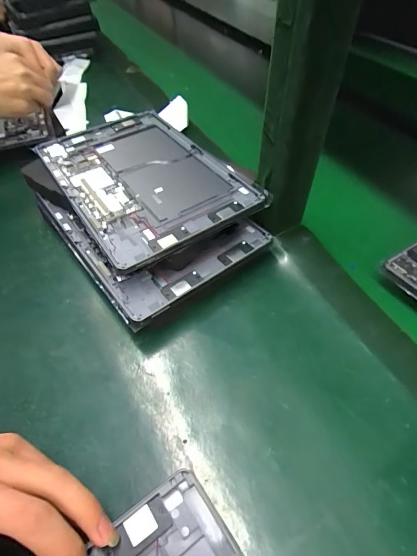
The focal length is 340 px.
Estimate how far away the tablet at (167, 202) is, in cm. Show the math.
Endpoints: (107, 262), (260, 188)
True size: about 19.4 cm
Size in pixels = sqrt((260 - 107)^2 + (262 - 188)^2) = 170 px
Distance = focal length * true size / size in pixels = 340 * 19.4 / 170 = 38.8 cm
